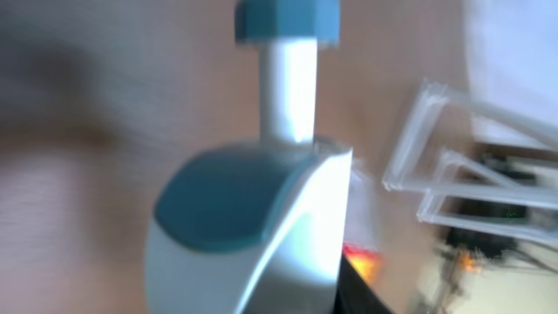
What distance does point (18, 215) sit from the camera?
0.122 metres

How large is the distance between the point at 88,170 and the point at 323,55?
196mm

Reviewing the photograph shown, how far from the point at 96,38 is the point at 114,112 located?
0.109 ft

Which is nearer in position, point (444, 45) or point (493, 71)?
point (444, 45)

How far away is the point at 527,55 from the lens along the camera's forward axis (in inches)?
20.29

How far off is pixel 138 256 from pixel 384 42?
1.050 ft

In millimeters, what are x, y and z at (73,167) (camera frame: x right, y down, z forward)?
(-94, 4, 132)

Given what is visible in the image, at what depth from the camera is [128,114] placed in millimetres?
143

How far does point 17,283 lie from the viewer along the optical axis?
0.130 metres

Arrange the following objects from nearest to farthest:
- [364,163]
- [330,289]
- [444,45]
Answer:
[330,289], [364,163], [444,45]

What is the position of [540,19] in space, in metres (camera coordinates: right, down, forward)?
(0.420, -0.217, 0.442)

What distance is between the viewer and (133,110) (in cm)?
14.5

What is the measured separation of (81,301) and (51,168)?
0.079m

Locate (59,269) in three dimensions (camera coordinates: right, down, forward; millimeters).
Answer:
(-107, 56, 141)

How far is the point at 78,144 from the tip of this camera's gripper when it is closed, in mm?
106

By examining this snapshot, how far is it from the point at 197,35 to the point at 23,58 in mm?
79

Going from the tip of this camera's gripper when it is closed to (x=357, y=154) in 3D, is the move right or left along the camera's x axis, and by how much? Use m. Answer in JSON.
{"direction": "right", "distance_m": 0.106}

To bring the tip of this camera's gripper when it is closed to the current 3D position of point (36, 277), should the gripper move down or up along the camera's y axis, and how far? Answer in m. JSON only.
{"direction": "down", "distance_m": 0.022}

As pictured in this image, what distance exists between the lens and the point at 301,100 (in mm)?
68

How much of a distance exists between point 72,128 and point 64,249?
62 mm

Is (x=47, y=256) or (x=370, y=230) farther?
(x=370, y=230)

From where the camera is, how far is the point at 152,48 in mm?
142

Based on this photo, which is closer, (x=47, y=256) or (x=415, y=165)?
(x=47, y=256)

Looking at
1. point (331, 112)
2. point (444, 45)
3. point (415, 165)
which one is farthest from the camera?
point (415, 165)

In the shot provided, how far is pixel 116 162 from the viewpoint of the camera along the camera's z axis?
0.146 meters

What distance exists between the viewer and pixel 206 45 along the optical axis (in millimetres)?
163

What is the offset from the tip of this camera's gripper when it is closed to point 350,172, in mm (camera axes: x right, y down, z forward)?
(97, -18, 256)
